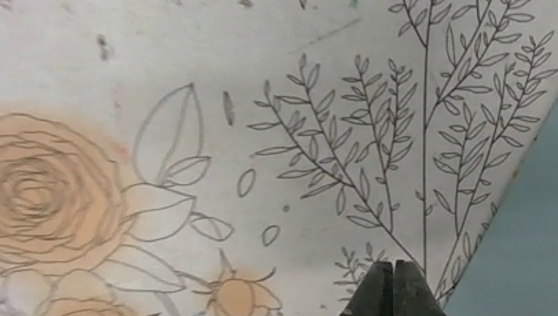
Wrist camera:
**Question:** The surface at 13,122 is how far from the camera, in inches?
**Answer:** 5.6 inches or so.

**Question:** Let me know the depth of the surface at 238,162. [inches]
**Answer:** Around 5.8 inches.

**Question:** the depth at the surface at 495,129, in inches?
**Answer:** Somewhere near 5.8 inches.

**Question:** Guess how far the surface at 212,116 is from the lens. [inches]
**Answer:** That's 5.7 inches.

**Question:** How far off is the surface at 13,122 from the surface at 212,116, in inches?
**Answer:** The distance is about 1.6 inches.

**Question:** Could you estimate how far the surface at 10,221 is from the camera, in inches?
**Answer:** Approximately 5.9 inches.

